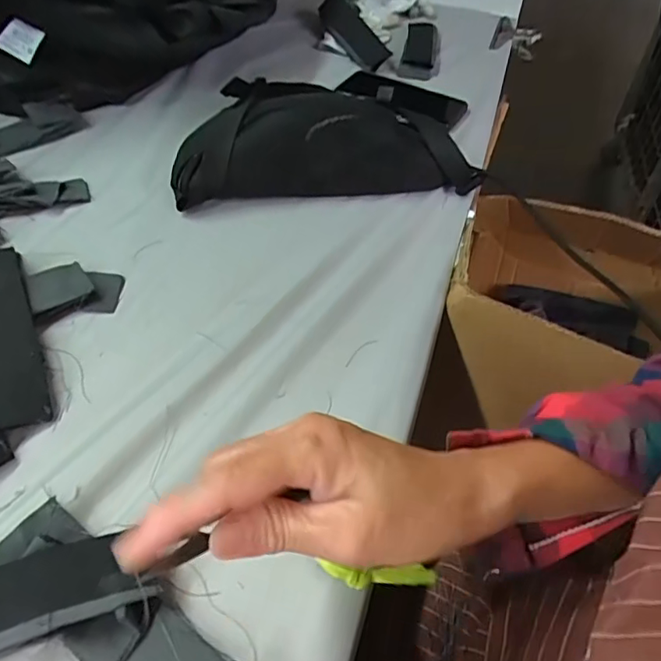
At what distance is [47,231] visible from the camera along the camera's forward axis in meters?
0.510

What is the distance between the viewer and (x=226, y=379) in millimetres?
406

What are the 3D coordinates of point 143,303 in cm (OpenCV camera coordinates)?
(-16.0, -2.3, 46.4)

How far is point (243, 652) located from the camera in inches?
11.56

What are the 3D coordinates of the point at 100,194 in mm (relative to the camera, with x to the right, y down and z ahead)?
(-237, -140, 559)

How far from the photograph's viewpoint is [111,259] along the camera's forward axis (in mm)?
493

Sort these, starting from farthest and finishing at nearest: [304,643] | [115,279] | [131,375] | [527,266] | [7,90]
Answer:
[527,266], [7,90], [115,279], [131,375], [304,643]

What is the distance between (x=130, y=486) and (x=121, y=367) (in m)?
0.103

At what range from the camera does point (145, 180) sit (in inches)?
22.54

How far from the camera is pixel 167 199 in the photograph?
1.784ft

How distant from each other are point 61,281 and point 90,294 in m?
0.030

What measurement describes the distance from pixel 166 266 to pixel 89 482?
21.3cm

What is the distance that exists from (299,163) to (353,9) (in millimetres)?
399

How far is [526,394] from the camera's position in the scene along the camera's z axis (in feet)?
1.573

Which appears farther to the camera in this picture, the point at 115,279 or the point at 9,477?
the point at 115,279

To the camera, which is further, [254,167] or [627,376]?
[254,167]

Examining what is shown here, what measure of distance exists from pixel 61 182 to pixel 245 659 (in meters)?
0.479

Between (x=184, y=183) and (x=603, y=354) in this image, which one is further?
(x=184, y=183)

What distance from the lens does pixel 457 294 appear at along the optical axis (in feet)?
1.534

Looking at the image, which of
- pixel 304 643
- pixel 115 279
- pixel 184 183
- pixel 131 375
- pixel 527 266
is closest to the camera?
pixel 304 643

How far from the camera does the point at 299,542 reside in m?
0.214

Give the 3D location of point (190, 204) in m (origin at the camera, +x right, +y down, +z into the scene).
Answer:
(-0.138, -0.124, 0.534)

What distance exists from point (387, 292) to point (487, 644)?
27.7 centimetres
